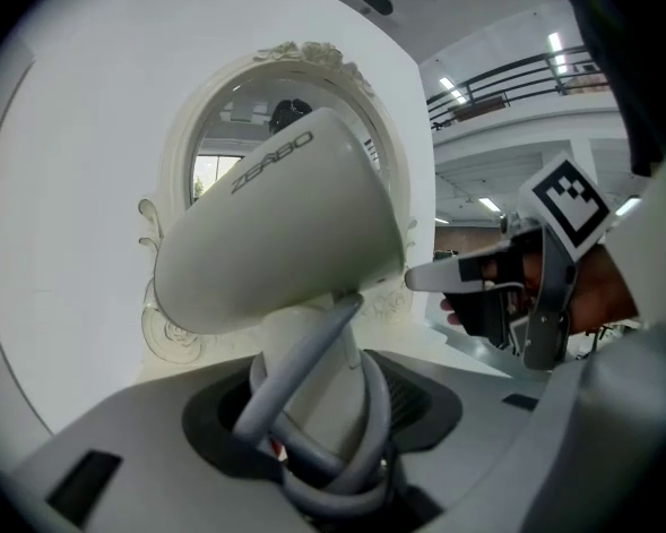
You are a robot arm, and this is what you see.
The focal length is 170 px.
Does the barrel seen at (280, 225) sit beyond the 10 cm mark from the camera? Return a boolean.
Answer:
false
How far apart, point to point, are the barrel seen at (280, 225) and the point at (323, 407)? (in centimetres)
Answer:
8.4 cm
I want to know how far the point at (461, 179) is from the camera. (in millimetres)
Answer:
2641 mm
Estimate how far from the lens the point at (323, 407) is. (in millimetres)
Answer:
66 mm
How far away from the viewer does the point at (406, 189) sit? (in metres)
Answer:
0.410 m
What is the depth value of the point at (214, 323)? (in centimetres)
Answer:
9.0 cm
